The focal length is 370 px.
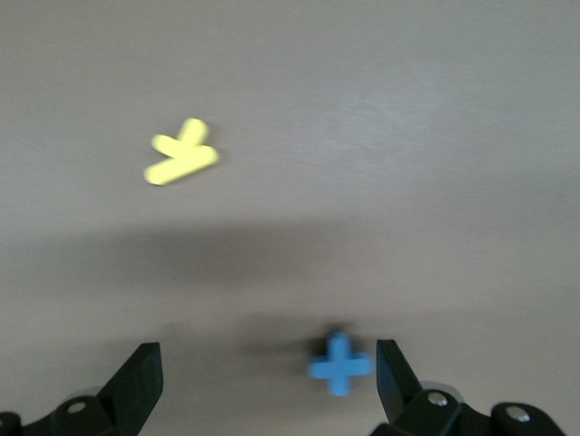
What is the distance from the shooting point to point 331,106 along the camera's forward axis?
176 mm

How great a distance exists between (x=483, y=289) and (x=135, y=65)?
0.203 metres

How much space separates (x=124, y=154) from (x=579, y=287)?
0.773 ft

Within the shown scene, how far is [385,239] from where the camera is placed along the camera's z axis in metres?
0.180

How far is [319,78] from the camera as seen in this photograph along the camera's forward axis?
6.89 inches

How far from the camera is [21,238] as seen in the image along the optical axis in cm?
18.1

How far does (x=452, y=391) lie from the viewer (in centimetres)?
18.4

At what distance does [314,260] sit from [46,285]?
5.30 inches

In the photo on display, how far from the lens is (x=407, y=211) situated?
0.587 ft

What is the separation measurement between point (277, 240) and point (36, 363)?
0.454 ft

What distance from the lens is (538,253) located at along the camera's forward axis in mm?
180

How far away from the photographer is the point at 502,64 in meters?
0.174

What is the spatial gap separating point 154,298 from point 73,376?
5.9 centimetres

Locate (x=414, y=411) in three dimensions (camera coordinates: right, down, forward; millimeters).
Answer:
(35, 54, 100)

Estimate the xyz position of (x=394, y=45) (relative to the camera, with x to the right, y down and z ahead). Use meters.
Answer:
(0.050, -0.083, 0.174)

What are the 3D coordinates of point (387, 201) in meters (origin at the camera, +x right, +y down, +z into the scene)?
(0.048, -0.008, 0.179)

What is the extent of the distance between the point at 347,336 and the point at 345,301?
0.018m

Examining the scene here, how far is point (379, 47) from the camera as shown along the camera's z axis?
0.174m
